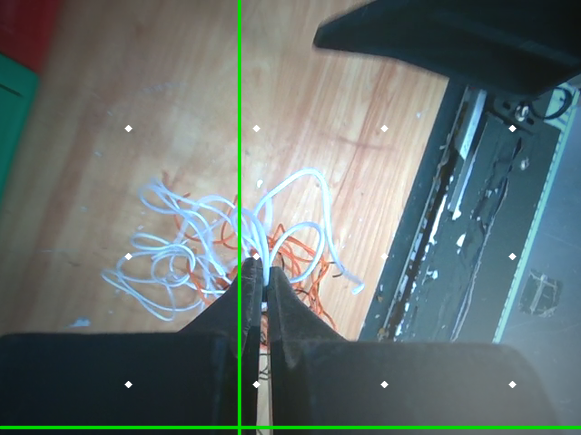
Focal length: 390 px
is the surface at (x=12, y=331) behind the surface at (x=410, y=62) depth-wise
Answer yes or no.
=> yes
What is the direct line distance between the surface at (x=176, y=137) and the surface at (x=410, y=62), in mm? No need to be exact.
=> 194 mm
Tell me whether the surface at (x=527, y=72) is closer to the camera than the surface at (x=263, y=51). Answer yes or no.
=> yes
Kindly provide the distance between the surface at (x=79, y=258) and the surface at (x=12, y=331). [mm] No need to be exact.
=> 65 mm
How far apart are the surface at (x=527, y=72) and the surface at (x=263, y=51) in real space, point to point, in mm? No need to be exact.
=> 213 mm
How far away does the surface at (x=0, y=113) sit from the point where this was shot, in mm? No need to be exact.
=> 209 mm
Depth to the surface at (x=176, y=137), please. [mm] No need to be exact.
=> 285 mm
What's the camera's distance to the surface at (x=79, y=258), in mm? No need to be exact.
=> 265 mm
